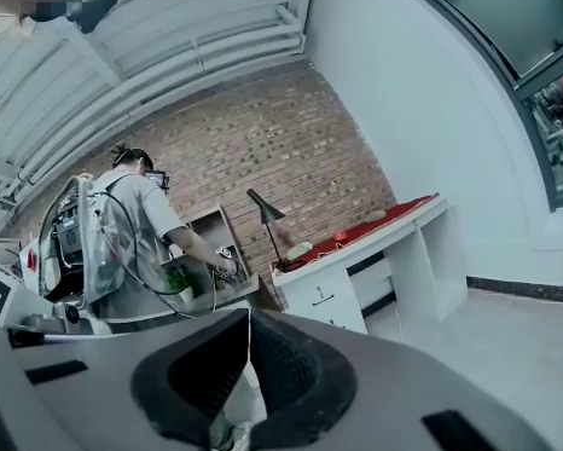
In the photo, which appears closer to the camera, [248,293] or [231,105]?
[248,293]

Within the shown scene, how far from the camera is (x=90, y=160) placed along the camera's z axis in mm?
1229

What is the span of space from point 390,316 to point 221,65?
2.584 m

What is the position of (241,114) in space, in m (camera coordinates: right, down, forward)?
(-0.342, -1.020, 1.471)

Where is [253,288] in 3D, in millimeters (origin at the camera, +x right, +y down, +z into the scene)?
(-149, 348, 971)

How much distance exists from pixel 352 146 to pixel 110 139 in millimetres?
2445

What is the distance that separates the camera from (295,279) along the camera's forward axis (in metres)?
0.867

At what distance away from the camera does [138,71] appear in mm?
988

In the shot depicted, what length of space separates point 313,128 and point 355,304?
142.7 centimetres

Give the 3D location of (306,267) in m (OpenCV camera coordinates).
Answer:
(0.120, 0.200, 0.866)

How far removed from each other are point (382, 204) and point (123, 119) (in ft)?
8.344

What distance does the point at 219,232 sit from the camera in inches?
53.21

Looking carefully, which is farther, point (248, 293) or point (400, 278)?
point (400, 278)

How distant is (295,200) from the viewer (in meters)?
1.469

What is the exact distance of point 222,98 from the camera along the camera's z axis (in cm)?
146.4

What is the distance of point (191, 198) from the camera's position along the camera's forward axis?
1.359m

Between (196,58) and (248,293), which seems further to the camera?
(196,58)

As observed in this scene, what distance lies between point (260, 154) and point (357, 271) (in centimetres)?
121.7

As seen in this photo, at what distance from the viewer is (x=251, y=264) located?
1.383 m

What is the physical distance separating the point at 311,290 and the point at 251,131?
1.349 metres

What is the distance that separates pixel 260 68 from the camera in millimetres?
1545
